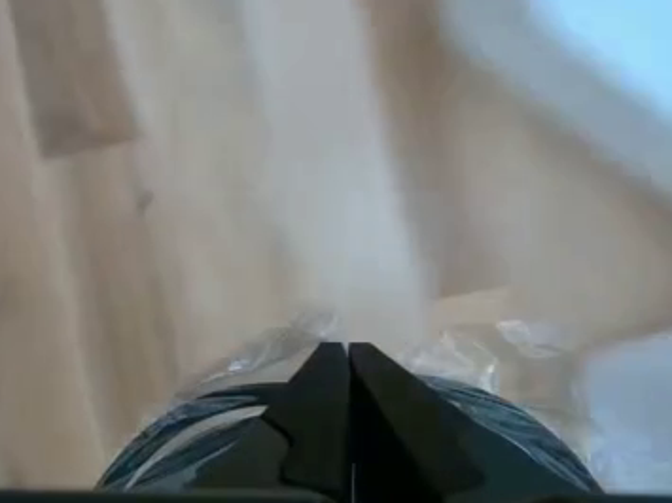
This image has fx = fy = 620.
- Okay, the point at x=243, y=445 versus the point at x=286, y=86: which one's closer to the camera?
- The point at x=243, y=445 is nearer.
- From where this photo was taken, how far away is the point at x=591, y=76?
- Close to 0.225 m.
- What is the distance between the camera and the point at x=224, y=314?
- Close to 0.237 m.
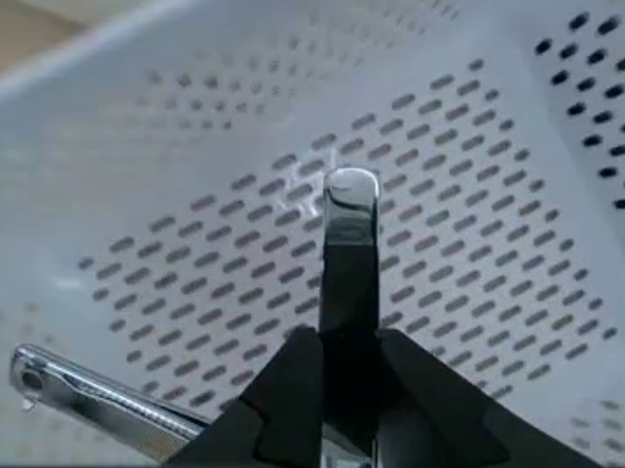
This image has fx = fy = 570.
- Okay, the point at x=622, y=288 versus the slim silvery tube @ x=348, y=270: which one's closer to the camera?
- The slim silvery tube @ x=348, y=270 is nearer.
- From where this photo was taken, how far away is the point at x=543, y=379?
- Close to 0.193 m.
- What is the distance between the camera and the point at x=315, y=113?
- Close to 0.189 m.
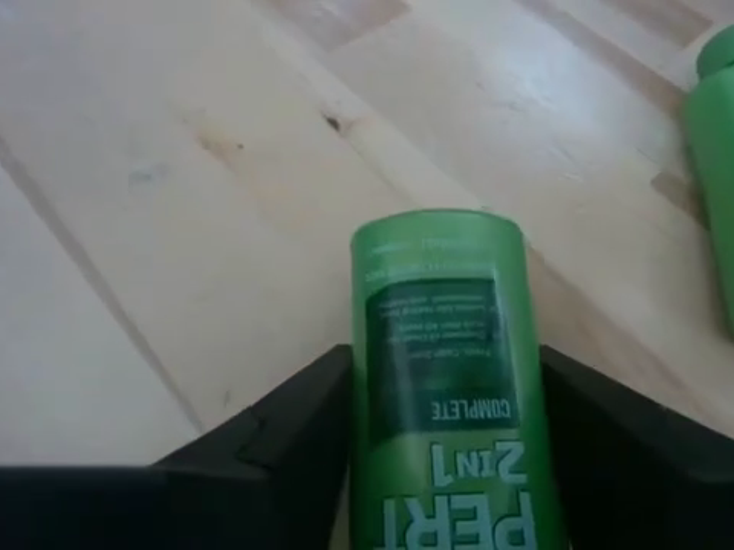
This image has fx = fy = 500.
- Okay, the point at x=107, y=242 versus the green bottle @ x=447, y=381: which one's closer to the camera?
- The green bottle @ x=447, y=381 is nearer.
- From where this photo was taken, how far away is the point at x=714, y=407?
- Close to 0.106 m.
- What is the distance between the camera and the point at x=8, y=46?
- Close to 0.150 m.
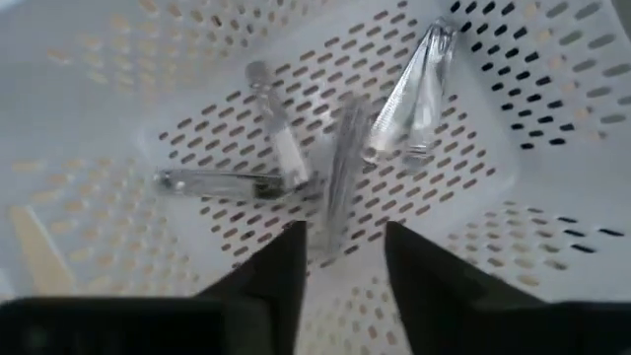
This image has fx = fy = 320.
- Okay, the point at x=444, y=199 versus the point at x=519, y=69: which one's closer to the camera?
- The point at x=519, y=69 is nearer.
- From where this photo was taken, how far away is the slim silvery tube @ x=341, y=177?
- Close to 0.171 m.
- What is the distance between the camera and the point at x=561, y=57?
- Close to 0.127 m.
